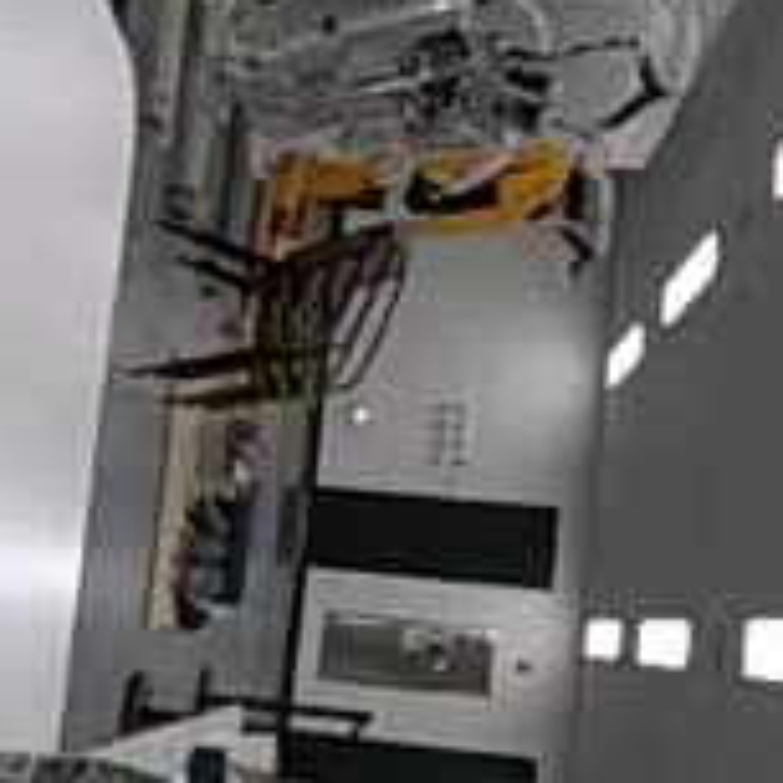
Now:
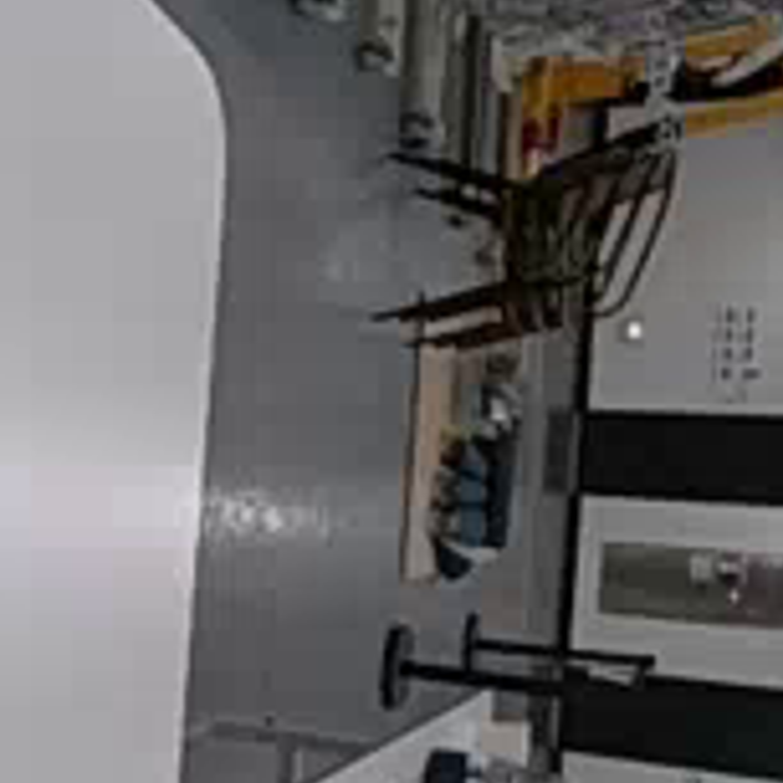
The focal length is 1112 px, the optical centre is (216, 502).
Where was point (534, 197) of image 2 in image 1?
[286, 272]
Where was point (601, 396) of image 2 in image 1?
[328, 474]
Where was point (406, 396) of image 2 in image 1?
[157, 451]
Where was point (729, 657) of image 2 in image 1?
[432, 721]
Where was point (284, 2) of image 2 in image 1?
hidden
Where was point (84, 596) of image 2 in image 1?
[34, 442]
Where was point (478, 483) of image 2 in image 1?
[218, 540]
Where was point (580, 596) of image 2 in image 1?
[303, 661]
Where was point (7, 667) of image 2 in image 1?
out of view
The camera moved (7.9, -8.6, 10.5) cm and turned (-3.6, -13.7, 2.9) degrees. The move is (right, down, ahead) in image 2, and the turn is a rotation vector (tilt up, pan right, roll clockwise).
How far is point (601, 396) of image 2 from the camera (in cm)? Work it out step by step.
Match in image 1: (328, 474)
Lens distortion: small
Without the rotation = (328, 474) rotated by (3.6, 13.7, -2.9) degrees = (606, 387)
Parallax in y = 387 - 396 = -9 px, too small to triangulate
Depth by eye ≈ 970.3 cm
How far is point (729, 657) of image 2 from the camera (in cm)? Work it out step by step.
Match in image 1: (432, 721)
Lens distortion: small
Without the rotation = (432, 721) rotated by (3.6, 13.7, -2.9) degrees = (733, 645)
Parallax in y = 645 - 657 = -12 px
Pixels from centre = 645 - 502 = 143 px
Depth = (focal length · move down - pixels from centre · move ahead) / parallax = (1112 · (-8.6) - 143 · 10.5) / (-12) = (-9563.2 - 1501.5) / (-12) = -11064.7 / (-12) = 922.1 cm
